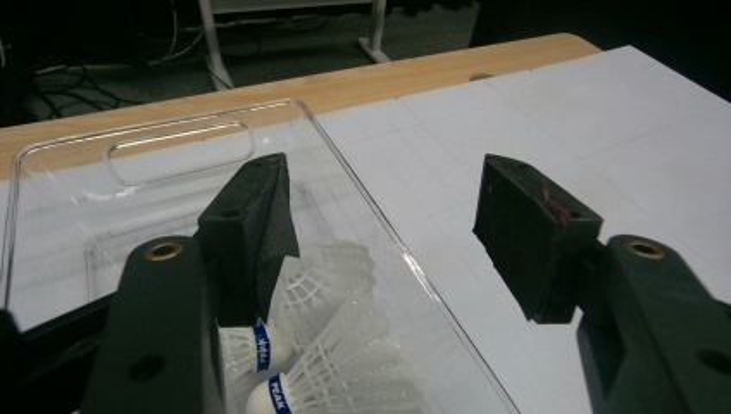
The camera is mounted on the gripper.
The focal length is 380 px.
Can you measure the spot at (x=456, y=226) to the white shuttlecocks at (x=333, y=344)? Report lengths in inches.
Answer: About 6.1 in apart.
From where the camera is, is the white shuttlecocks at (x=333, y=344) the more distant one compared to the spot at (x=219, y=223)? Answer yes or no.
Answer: yes
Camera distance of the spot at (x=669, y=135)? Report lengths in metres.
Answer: The spot at (x=669, y=135) sits about 0.406 m away.
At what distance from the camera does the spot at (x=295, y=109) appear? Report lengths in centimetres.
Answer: It's 24.4 cm away.
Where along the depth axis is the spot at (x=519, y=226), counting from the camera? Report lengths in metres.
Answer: That's 0.091 m.
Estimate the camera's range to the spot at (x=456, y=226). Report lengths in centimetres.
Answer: About 29.0 cm.
